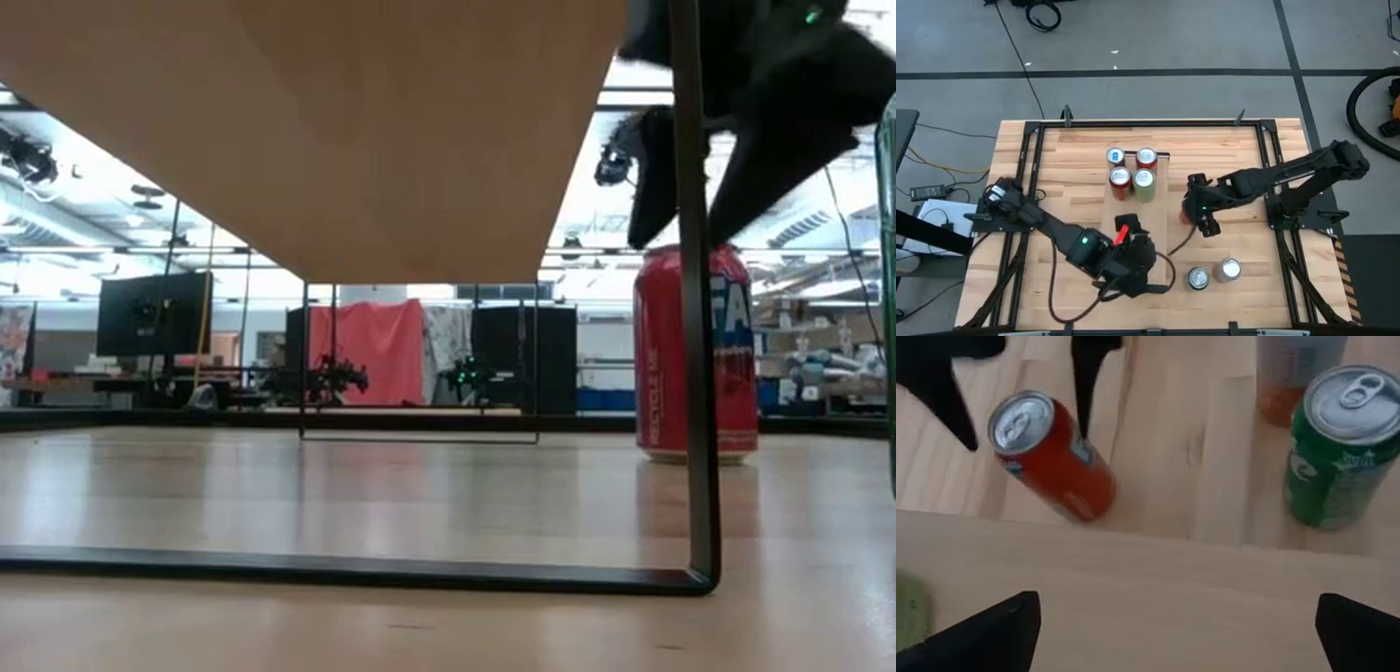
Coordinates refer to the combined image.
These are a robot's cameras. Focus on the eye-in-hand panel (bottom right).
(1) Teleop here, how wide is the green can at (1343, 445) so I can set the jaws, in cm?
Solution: Approx. 6.1 centimeters
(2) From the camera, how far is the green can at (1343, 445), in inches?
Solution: Approx. 8.5 inches
